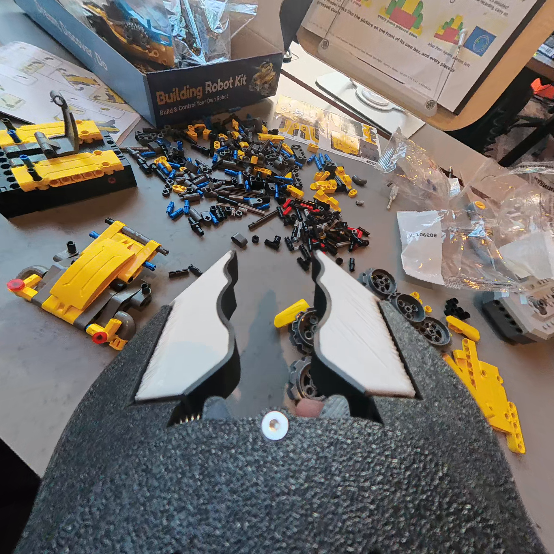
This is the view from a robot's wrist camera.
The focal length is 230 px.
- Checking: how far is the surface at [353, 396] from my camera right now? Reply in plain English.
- 0.064 m.
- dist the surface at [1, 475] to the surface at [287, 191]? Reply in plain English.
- ~0.388 m
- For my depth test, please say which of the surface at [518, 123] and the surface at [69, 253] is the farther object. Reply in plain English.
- The surface at [518, 123], I'd say.
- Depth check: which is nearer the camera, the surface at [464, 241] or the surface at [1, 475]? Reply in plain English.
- The surface at [1, 475] is the nearer one.
